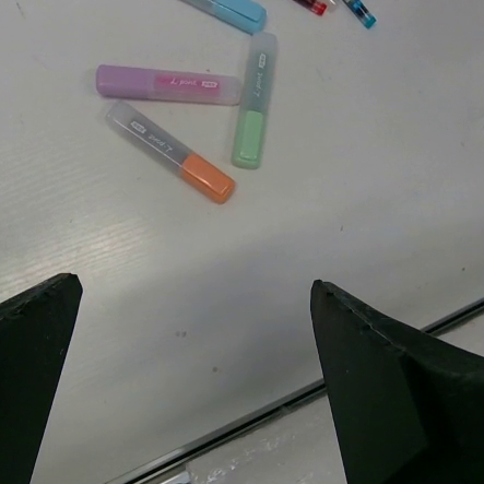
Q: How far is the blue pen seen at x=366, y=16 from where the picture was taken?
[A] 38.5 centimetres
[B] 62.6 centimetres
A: [A]
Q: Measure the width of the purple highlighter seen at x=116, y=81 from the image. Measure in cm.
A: 2.4 centimetres
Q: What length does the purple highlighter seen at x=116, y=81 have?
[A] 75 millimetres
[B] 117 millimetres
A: [B]
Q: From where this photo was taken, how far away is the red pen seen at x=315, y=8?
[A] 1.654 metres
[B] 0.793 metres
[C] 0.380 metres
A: [C]
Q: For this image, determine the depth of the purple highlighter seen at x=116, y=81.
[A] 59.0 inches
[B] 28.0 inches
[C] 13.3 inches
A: [C]
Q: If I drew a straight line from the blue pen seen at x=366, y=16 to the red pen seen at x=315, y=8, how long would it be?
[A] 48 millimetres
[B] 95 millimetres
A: [A]
